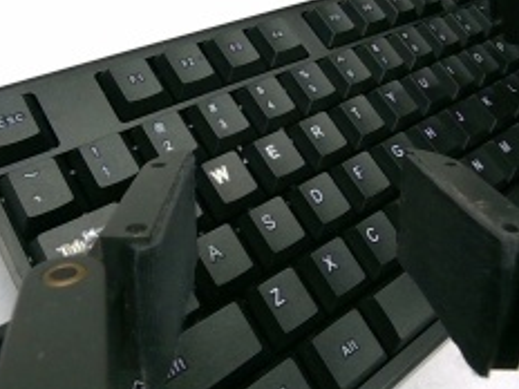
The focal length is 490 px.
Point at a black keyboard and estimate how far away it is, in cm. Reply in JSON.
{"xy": [376, 70], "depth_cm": 18.7}
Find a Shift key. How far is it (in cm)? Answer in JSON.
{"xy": [218, 347], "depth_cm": 12.0}
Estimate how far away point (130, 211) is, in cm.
7.7
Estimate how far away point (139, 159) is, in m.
0.142
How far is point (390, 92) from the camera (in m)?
0.181
